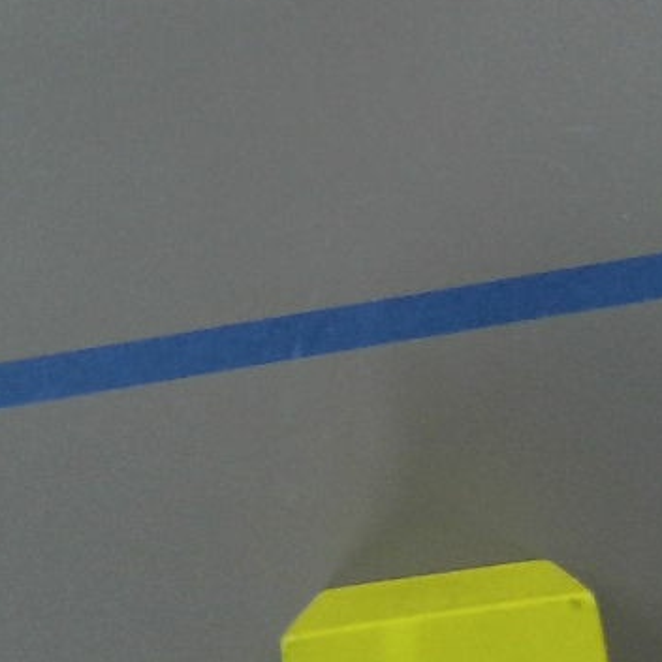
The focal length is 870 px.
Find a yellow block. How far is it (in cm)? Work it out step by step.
Location: (504, 634)
Endpoints: (286, 634), (600, 634)
Size in pixels = 600 - 286 = 314 px
Physical size ≈ 5.1 cm
Distance from the camera = focal length * physical size / size in pixels = 870 * 5.1 / 314 = 14.1 cm
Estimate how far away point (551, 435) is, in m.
0.194
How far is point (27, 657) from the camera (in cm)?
19.0
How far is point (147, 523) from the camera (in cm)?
19.5
